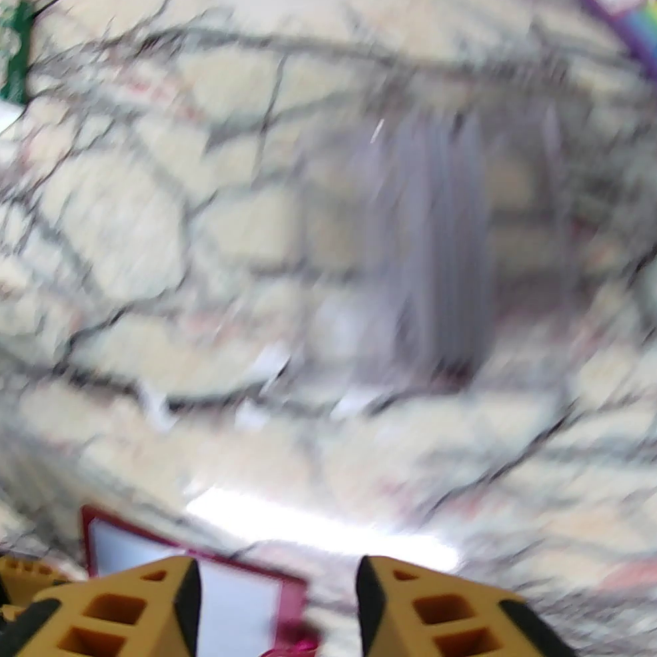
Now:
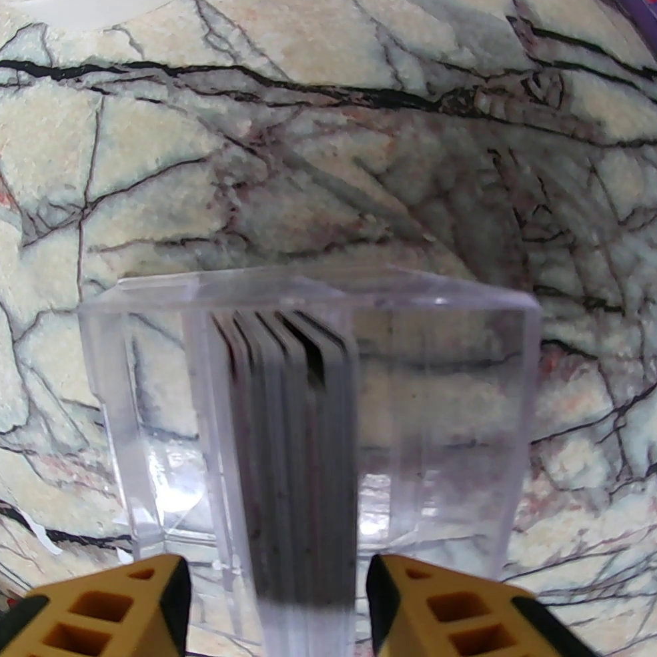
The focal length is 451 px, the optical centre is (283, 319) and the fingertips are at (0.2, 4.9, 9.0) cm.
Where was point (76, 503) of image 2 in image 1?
[211, 357]
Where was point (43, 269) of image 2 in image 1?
[226, 159]
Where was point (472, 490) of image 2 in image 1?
[541, 314]
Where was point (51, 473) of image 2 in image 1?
[193, 330]
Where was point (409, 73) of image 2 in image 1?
[476, 54]
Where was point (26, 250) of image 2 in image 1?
[212, 147]
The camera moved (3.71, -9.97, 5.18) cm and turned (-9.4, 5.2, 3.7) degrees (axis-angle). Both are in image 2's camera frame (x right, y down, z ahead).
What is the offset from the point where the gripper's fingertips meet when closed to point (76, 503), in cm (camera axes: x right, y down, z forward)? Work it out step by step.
Same point in image 1: (211, 357)
Lens distortion: too large to triangulate
Depth by eye ≈ 17.6 cm
Right of the camera ≈ -9.5 cm
Down from the camera ≈ 8.4 cm
Offset = (right, down, depth) - fingertips = (-9.5, 8.4, 17.6) - (0.2, 4.9, 9.0) = (-9.7, 3.5, 8.6) cm
Between the fingers? no
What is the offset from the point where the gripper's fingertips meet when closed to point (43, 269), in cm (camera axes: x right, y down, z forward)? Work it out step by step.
Same point in image 1: (226, 159)
Lens distortion: small
Without the rotation = (226, 159) rotated by (9.4, -5.2, -3.7) degrees = (164, 72)
Disparity in y = 72 - 269 = -197 px
Pixels from centre = 72 - 319 = -247 px
Depth = (focal length · move down - pixels from centre · move ahead) / disparity = (451 · (-9.97) - (-247) · 5.18) / (-197) = (-4496.47 - (-1279.46)) / (-197) = -3217.01 / (-197) = 16.3 cm
Right of the camera ≈ -9.8 cm
Down from the camera ≈ -2.0 cm
Offset = (right, down, depth) - fingertips = (-9.8, -2.0, 16.3) - (0.2, 4.9, 9.0) = (-10.0, -6.9, 7.3) cm
Between the fingers? no
